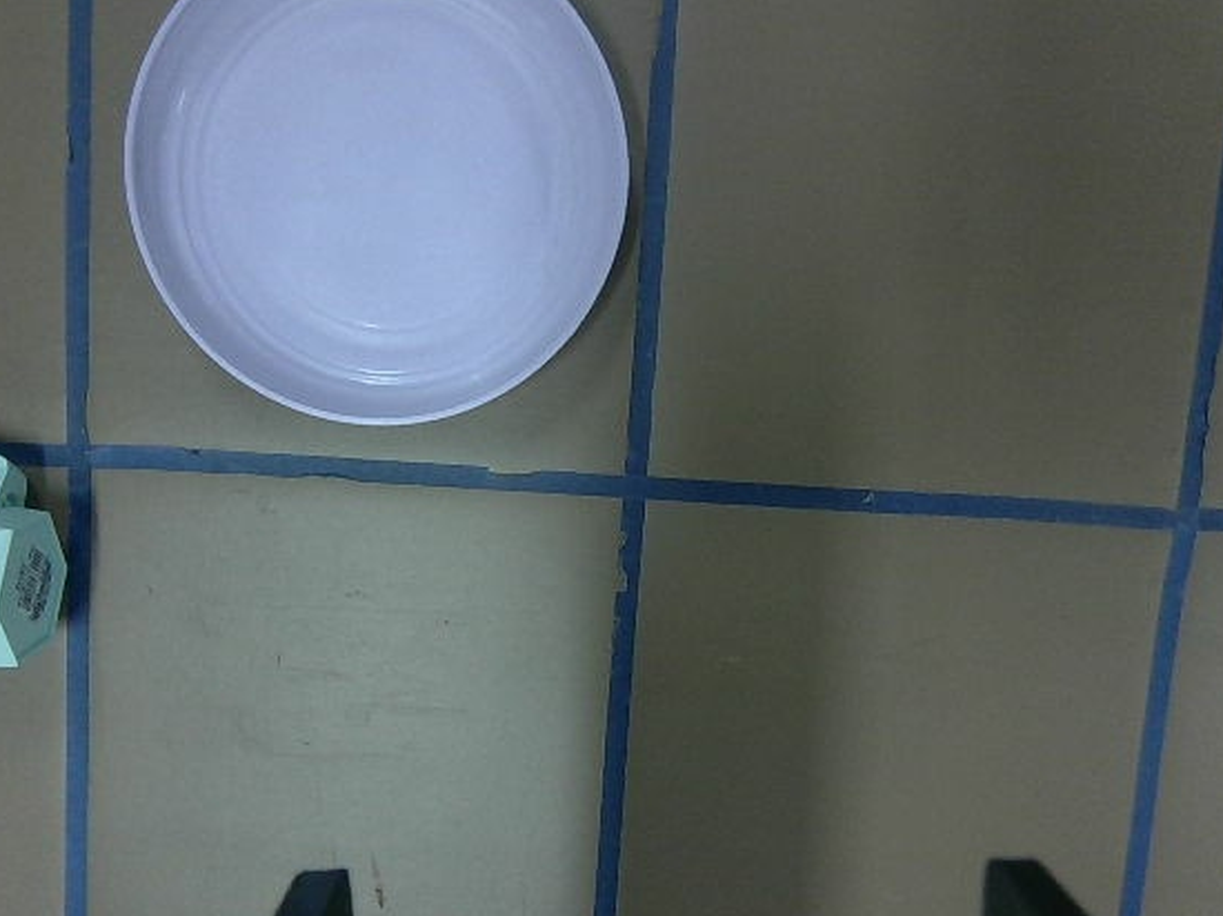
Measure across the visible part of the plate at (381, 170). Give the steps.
Real size: about 20.0 cm
Edges: (130, 202), (625, 202)
Apparent size = 625 - 130 = 495 px
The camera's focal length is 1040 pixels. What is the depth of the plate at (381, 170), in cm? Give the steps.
Depth = focal length * real size / apparent size = 1040 * 20.0 / 495 = 42.0 cm
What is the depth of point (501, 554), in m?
0.462
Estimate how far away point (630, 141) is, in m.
0.435
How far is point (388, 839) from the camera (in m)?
0.482
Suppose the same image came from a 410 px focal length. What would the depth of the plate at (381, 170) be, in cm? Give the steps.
Depth = focal length * real size / apparent size = 410 * 20.0 / 495 = 16.6 cm
